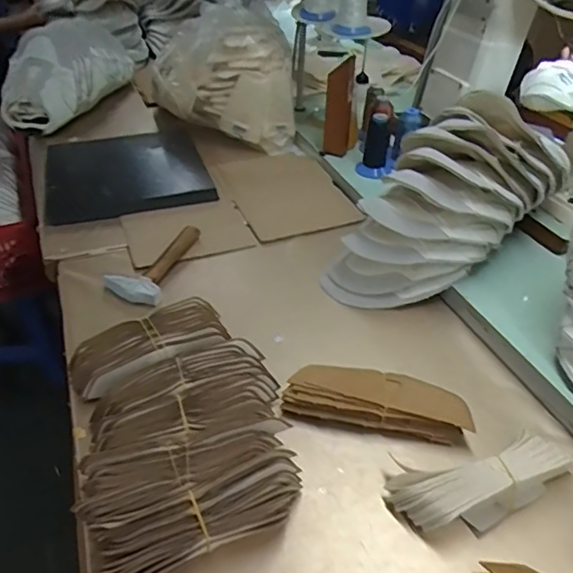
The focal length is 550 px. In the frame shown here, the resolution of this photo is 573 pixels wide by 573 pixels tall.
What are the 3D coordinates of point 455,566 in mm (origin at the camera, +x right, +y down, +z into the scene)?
(157, 260, 513)

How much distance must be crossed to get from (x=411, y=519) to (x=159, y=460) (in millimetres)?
252

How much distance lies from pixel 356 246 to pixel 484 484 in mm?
368

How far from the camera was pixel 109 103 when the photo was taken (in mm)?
1362

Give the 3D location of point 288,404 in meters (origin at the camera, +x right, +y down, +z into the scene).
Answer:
(0.002, 0.137, 0.645)

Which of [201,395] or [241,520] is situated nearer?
[241,520]

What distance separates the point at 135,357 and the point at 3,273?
69.6cm

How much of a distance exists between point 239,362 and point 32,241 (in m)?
0.745

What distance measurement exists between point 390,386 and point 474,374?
0.139 metres

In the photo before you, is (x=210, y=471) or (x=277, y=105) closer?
(x=210, y=471)

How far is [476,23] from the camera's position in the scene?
3.498 feet

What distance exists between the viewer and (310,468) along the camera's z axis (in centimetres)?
59.2

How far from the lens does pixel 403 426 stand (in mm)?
617

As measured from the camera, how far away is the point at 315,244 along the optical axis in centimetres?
92.2

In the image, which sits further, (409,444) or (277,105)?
(277,105)

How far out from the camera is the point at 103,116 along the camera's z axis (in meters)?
1.309

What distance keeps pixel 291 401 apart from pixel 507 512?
9.84 inches

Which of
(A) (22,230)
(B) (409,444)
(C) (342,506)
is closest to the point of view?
(C) (342,506)

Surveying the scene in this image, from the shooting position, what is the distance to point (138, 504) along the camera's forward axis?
51.4cm

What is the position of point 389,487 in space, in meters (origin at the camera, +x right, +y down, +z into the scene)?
(0.105, 0.203, 0.560)

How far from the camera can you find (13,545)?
1182 millimetres

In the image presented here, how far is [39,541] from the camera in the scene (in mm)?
1180

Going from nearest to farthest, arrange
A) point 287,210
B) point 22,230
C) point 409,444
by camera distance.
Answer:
point 409,444
point 22,230
point 287,210
